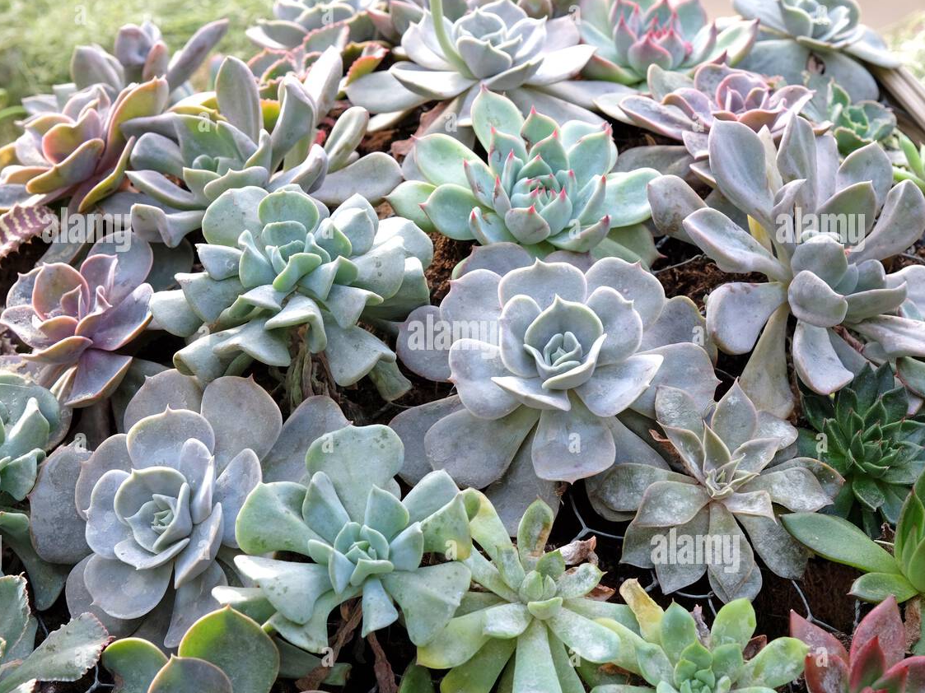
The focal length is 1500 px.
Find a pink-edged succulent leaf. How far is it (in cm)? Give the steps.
Position in the image: (883, 632)
Endpoints: (886, 666), (890, 597)
Apparent size = √((890 − 886)² + (666 − 597)²) = 69 px
Real size ≈ 2.9 cm
Depth = focal length × real size / apparent size = 1500 × 2.9 / 69 = 63.0 cm
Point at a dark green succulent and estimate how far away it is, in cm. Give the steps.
Position in the image: (869, 444)
Endpoints: (854, 378), (892, 523)
Apparent size = √((892 − 854)² + (523 − 378)²) = 150 px
Real size ≈ 6.9 cm
Depth = focal length × real size / apparent size = 1500 × 6.9 / 150 = 69.0 cm
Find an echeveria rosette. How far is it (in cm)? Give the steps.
Position in the image: (545, 373)
Endpoints: (394, 427), (697, 315)
Apparent size = √((697 − 394)² + (427 − 315)²) = 323 px
Real size ≈ 14.3 cm
Depth = focal length × real size / apparent size = 1500 × 14.3 / 323 = 66.4 cm
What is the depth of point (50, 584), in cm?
66.8
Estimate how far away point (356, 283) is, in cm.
66.9
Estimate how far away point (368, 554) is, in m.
0.606
